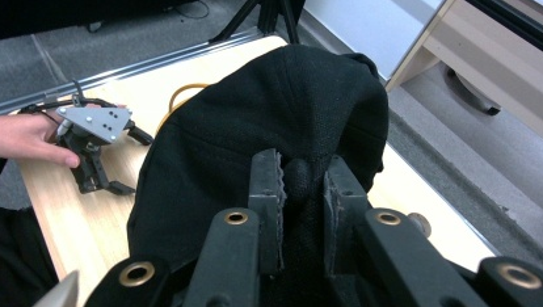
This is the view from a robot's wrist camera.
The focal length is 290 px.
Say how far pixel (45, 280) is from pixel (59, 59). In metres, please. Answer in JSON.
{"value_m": 1.294}

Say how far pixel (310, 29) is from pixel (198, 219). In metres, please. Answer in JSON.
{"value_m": 1.927}

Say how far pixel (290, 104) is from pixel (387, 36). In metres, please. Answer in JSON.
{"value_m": 1.579}

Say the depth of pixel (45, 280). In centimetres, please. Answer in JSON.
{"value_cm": 41.2}

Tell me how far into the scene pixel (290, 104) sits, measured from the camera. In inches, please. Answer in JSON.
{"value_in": 4.5}

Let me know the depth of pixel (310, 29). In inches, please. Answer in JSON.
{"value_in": 72.6}

